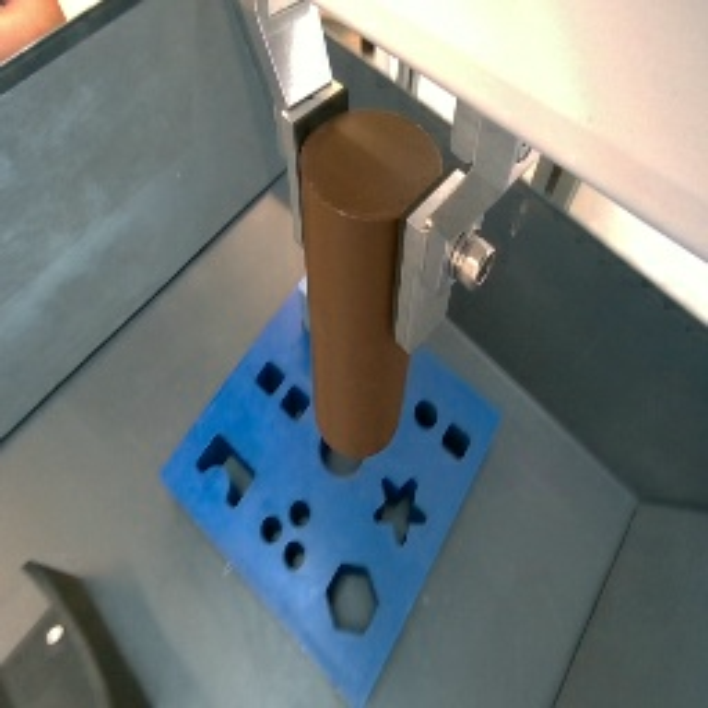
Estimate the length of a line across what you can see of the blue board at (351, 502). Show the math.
Physical size ~ 23.0 cm
Opposite edges: (208, 407), (434, 557)
Size in the image = sqrt((434 - 208)**2 + (557 - 407)**2) = 271 px
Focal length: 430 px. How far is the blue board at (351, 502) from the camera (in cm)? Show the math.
Depth = focal length * physical size / size in the image = 430 * 23.0 / 271 = 36.5 cm
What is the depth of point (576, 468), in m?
0.44
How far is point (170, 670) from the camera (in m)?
0.38
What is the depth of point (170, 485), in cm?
38.7
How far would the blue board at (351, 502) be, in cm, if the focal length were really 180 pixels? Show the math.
Depth = focal length * physical size / size in the image = 180 * 23.0 / 271 = 15.3 cm
